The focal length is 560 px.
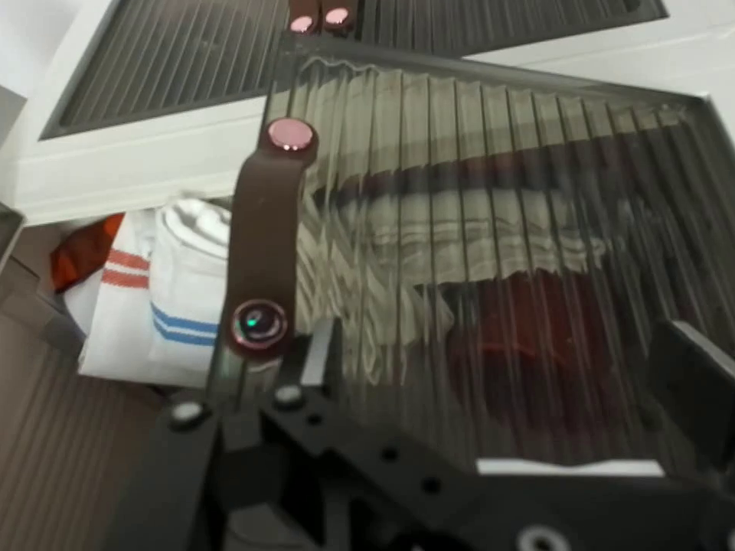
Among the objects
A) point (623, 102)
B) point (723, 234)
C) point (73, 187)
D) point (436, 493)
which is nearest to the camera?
point (436, 493)

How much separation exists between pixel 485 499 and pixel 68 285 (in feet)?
1.35

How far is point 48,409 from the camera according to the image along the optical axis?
41.9cm

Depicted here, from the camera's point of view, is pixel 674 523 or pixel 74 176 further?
pixel 74 176

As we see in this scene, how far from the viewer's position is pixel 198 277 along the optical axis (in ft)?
1.05

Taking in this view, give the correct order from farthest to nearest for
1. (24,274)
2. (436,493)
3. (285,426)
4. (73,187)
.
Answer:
1. (24,274)
2. (73,187)
3. (285,426)
4. (436,493)

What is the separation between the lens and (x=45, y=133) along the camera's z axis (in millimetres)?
397

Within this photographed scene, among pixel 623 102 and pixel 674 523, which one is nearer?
pixel 674 523

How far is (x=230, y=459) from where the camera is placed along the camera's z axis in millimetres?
108

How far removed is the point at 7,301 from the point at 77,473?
143mm

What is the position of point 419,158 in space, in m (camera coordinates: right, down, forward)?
(0.027, -0.060, 0.288)

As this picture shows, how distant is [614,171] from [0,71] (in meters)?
0.70

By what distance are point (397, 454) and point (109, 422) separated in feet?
1.47

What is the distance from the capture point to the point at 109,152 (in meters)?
0.36

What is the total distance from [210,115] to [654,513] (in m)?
0.33

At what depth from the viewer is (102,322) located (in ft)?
1.25

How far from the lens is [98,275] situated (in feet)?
1.32

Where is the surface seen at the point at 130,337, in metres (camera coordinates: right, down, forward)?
(-0.158, 0.041, 0.382)

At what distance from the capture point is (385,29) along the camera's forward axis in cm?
35.1

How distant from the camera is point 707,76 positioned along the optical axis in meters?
0.26

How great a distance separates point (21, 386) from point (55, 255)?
0.10 metres

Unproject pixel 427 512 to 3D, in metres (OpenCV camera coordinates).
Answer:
(0.009, 0.034, 0.080)

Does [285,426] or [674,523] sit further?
[285,426]
